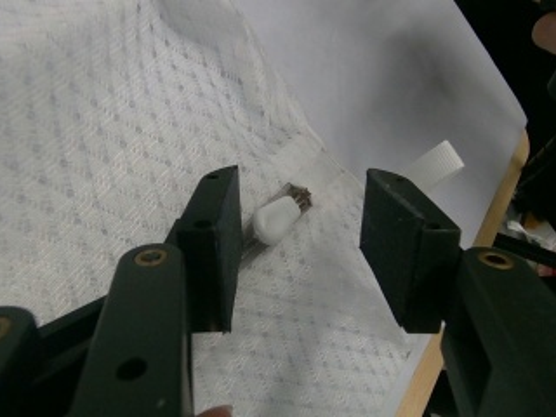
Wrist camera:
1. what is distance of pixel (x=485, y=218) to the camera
That's 21.6 centimetres.
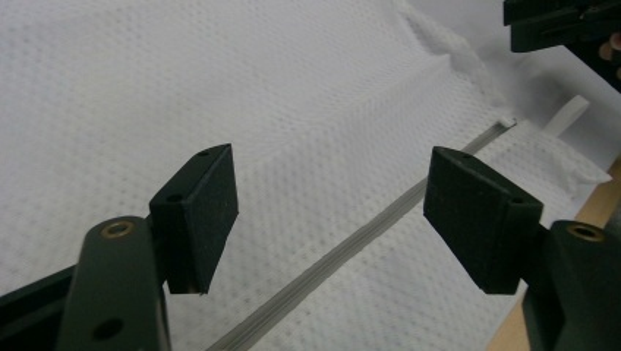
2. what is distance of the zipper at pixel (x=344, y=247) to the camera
That's 18.3 centimetres.
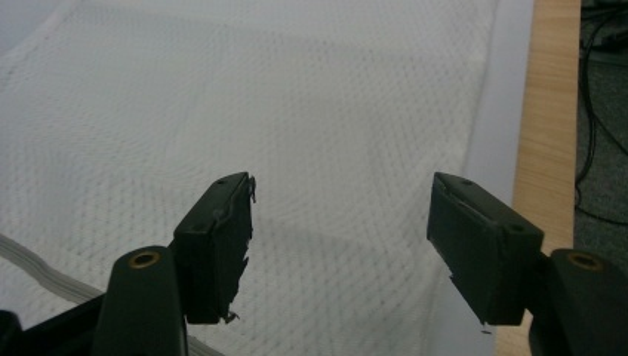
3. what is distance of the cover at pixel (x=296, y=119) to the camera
That's 22.6 centimetres.
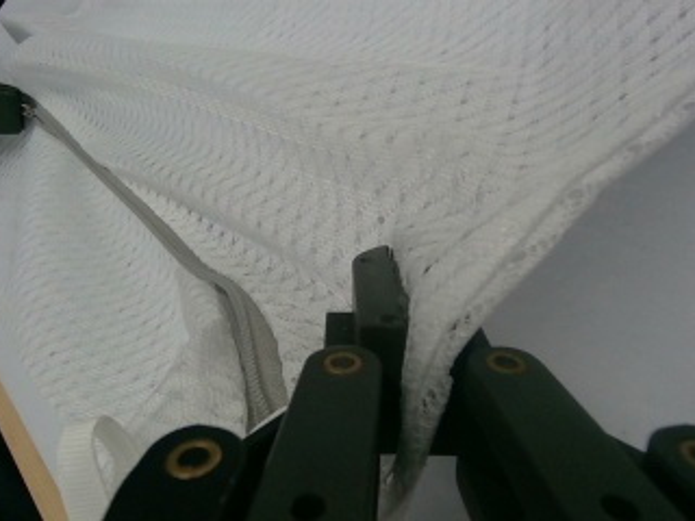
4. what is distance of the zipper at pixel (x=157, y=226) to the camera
That's 20.1 centimetres.
